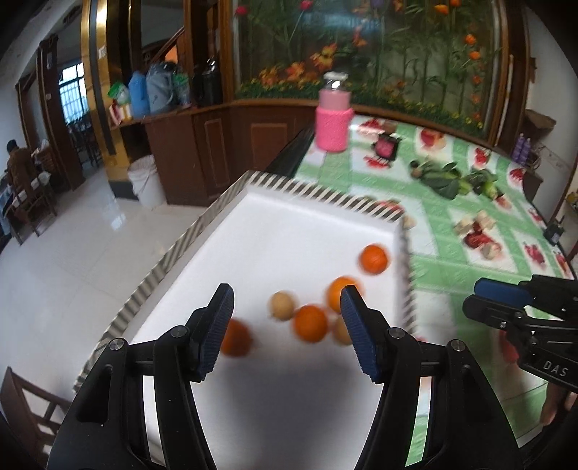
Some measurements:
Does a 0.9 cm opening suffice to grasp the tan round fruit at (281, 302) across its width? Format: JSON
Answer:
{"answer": false}
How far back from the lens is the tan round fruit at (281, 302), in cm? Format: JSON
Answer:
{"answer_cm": 17.6}
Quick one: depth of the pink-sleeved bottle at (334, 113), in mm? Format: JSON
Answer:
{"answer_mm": 418}
